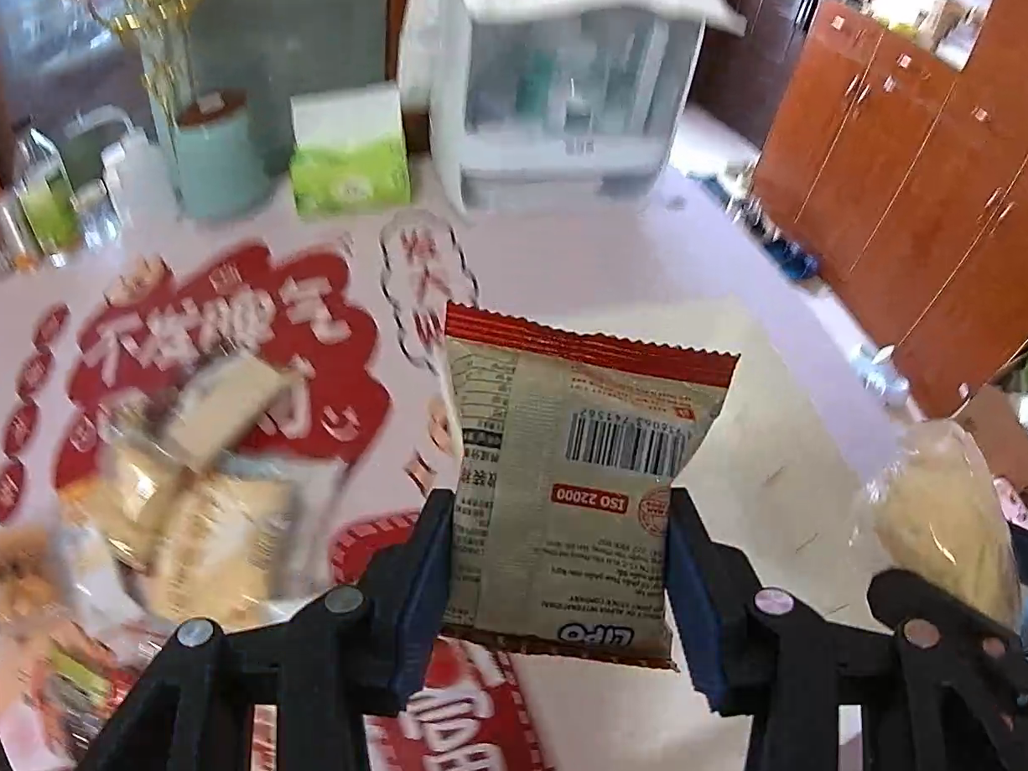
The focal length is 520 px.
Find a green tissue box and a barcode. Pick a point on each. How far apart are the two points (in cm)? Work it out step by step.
Green tissue box: at (350, 163), depth ~ 48.5 cm
Barcode: at (625, 443), depth ~ 10.5 cm
Difference in the image plane ~ 32.9 cm
Depth difference = 48.5 - 10.5 = 38.0 cm
Straight-line distance = sqrt(difference in the image plane**2 + depth difference**2) = sqrt(32.9**2 + 38.0**2) = 50.3 cm
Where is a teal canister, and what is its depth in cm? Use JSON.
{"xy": [220, 158], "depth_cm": 43.1}
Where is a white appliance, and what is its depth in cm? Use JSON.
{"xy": [555, 83], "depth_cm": 44.5}
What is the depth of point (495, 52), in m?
0.392
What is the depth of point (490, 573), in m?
0.097
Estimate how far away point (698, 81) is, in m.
2.866
